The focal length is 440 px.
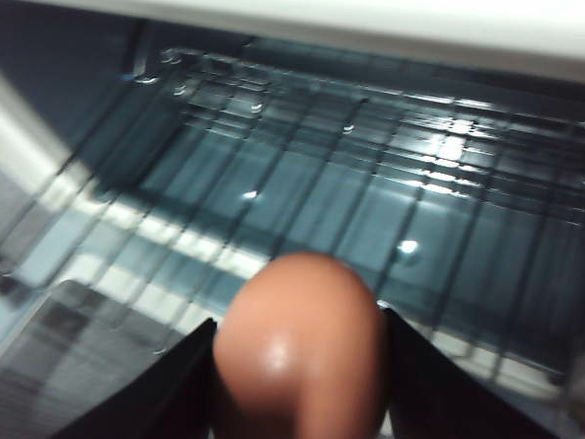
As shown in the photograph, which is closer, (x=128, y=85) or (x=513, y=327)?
(x=513, y=327)

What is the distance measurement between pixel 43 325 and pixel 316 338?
0.825 feet

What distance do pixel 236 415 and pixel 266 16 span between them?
7.8cm

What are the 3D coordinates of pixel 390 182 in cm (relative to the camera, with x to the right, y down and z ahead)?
(5.8, -2.2, 26.2)

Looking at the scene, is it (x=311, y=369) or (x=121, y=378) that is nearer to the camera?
(x=311, y=369)

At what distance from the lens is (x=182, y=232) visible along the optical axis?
0.837 feet

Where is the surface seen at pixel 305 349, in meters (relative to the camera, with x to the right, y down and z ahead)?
(0.003, 0.027, 0.092)

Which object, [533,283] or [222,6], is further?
[533,283]

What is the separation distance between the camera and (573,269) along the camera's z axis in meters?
0.216

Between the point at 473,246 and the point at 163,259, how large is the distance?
0.183 metres

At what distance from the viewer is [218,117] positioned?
31.4cm

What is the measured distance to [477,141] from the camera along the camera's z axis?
0.853 feet

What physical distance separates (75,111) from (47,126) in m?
0.019

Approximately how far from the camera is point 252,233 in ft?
0.874

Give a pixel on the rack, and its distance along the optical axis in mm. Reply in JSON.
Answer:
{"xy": [368, 203], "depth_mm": 258}

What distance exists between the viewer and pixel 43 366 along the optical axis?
26.6 cm

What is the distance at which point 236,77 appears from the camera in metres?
0.305

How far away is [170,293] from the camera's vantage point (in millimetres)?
273
